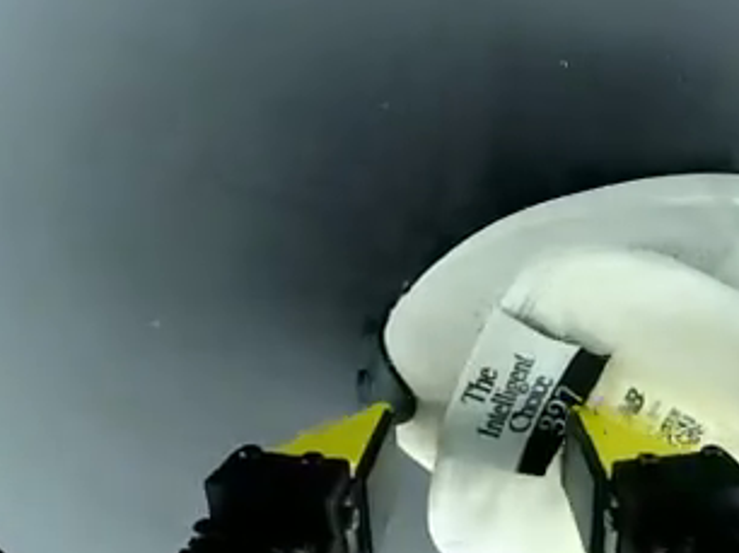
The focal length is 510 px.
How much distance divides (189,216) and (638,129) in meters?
0.152

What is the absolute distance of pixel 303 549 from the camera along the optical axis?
7.1 cm

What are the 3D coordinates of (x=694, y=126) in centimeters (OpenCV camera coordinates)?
(9.6, -4.4, 12.6)

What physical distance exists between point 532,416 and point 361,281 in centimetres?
7.9

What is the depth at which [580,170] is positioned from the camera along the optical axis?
0.456 ft

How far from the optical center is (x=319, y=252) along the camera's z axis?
167mm

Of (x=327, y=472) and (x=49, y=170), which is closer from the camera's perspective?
(x=327, y=472)

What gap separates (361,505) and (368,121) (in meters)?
0.107

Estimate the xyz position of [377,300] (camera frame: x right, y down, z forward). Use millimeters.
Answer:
(3, 8, 169)

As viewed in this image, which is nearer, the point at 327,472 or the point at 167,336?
the point at 327,472

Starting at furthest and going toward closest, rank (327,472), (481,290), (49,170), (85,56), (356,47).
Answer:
(49,170), (85,56), (356,47), (481,290), (327,472)

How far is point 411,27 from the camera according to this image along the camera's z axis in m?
0.135

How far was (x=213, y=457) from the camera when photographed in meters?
0.217

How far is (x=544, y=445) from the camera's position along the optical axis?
0.105 m

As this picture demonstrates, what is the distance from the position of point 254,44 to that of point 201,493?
0.203 meters

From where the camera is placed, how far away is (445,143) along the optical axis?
14.6cm

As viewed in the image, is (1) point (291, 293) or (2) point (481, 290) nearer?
(2) point (481, 290)

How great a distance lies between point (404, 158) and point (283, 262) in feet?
0.178

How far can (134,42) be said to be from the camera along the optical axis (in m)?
0.156

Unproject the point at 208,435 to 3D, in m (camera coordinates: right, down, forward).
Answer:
(-0.073, 0.071, 0.212)

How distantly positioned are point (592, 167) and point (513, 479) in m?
0.091

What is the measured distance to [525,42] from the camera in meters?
0.130

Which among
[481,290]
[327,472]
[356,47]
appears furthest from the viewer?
[356,47]
